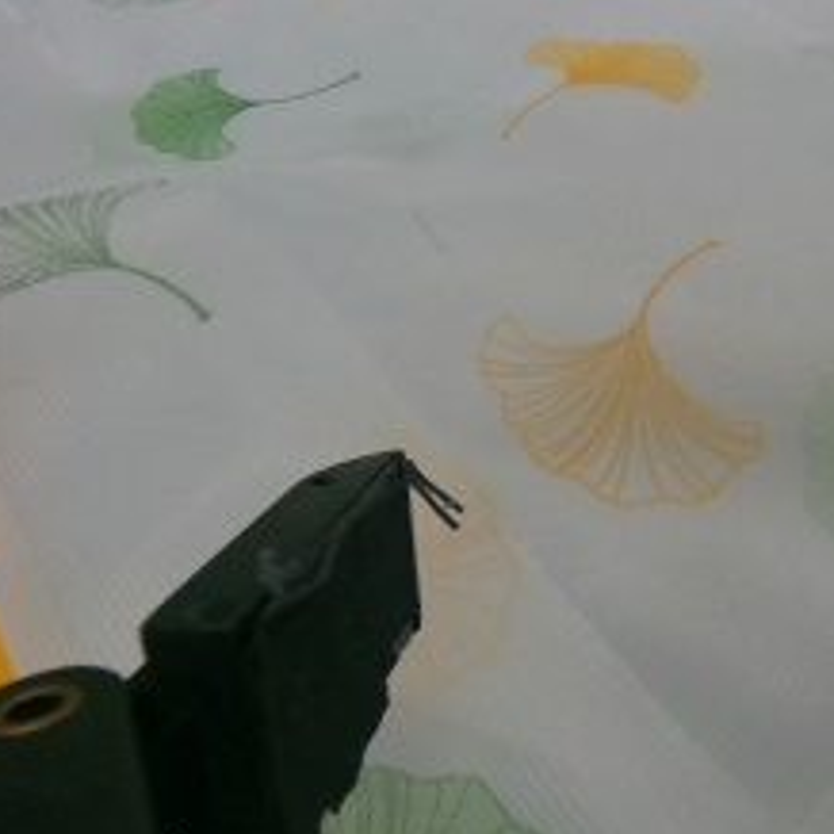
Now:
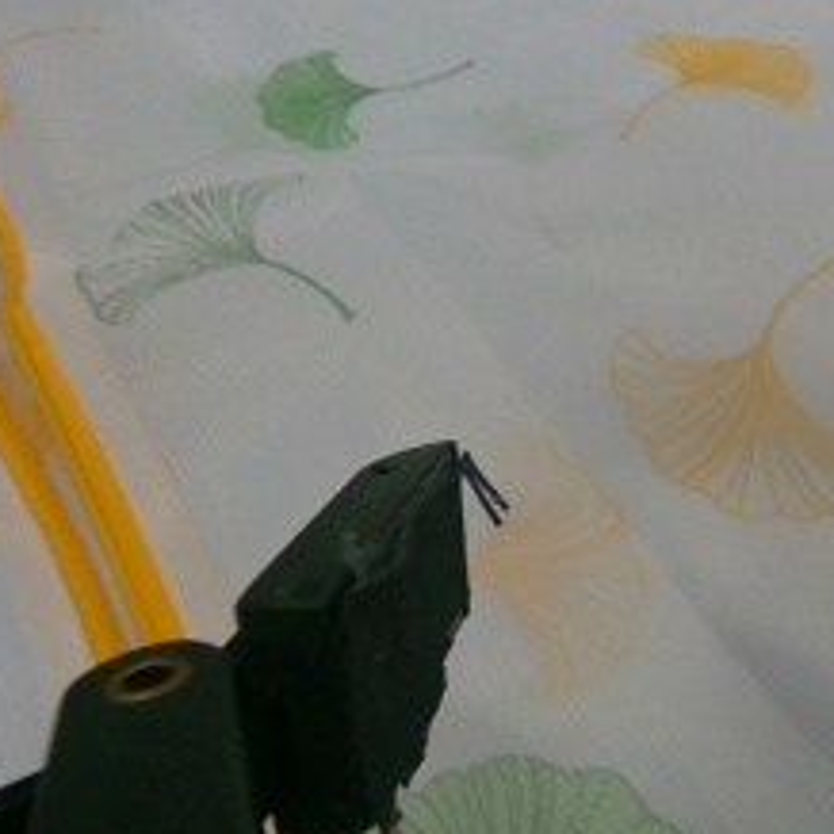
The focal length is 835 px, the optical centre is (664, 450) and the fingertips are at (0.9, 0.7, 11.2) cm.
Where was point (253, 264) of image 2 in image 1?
[104, 269]
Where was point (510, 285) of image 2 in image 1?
[380, 280]
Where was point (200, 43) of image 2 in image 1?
[73, 63]
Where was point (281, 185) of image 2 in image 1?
[139, 190]
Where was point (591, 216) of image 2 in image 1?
[468, 211]
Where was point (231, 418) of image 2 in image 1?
[69, 426]
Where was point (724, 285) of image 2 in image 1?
[602, 270]
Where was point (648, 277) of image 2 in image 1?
[523, 266]
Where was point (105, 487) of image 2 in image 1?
out of view
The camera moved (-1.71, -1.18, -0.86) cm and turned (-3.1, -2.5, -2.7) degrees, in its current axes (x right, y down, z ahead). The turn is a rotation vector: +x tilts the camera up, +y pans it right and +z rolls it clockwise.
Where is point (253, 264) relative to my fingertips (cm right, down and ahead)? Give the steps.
Same point in image 1: (104, 269)
Lens distortion: small
With the camera's turn undone = (104, 269) rotated by (3.1, 2.5, 2.7) degrees = (158, 202)
Shift in x = 158 - 253 = -95 px
Pixels from centre = 158 - 664 = -506 px
Depth = (focal length × move right - pixels from centre × move ahead) / shift = (835 × (-1.71) - (-506) × (-0.86)) / (-95) = (-1427.85 - 435.16) / (-95) = -1863.01 / (-95) = 19.6 cm
Right of the camera = (x - centre x) × depth / focal length = (253 - 664) × 19.6 / 835 = -9.6 cm
Down from the camera = (y - centre y) × depth / focal length = (264 - 450) × 19.6 / 835 = -4.4 cm
Offset = (right, down, depth) - fingertips = (-9.6, -4.4, 19.6) - (0.9, 0.7, 11.2) = (-10.5, -5.1, 8.4) cm
Is that point where the fingertips would close? no
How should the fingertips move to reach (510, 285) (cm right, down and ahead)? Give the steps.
Same point in image 1: (380, 280)
Lens distortion: small
With the camera's turn undone = (380, 280) rotated by (3.1, 2.5, 2.7) degrees = (426, 223)
Shift in x = 426 - 510 = -84 px
Pixels from centre = 426 - 664 = -238 px
Depth = (focal length × move right - pixels from centre × move ahead) / shift = (835 × (-1.71) - (-238) × (-0.86)) / (-84) = (-1427.85 - 204.68) / (-84) = -1632.53 / (-84) = 19.4 cm
Right of the camera = (x - centre x) × depth / focal length = (510 - 664) × 19.4 / 835 = -3.6 cm
Down from the camera = (y - centre y) × depth / focal length = (285 - 450) × 19.4 / 835 = -3.8 cm
Offset = (right, down, depth) - fingertips = (-3.6, -3.8, 19.4) - (0.9, 0.7, 11.2) = (-4.5, -4.5, 8.2) cm
Is that point where the fingertips would close? no
